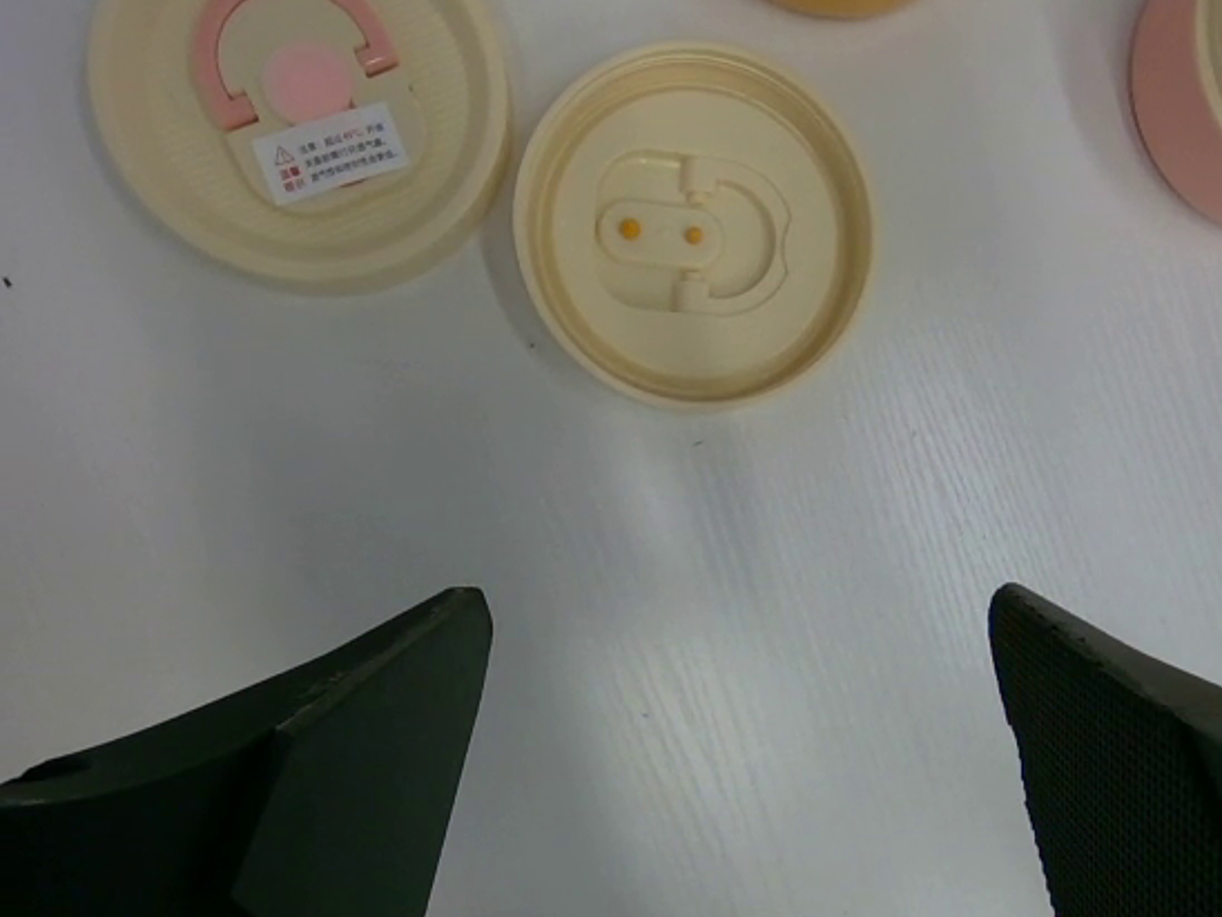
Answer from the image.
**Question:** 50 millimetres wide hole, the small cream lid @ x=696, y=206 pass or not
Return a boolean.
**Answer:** false

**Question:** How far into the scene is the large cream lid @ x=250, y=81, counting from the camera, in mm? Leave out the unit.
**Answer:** 248

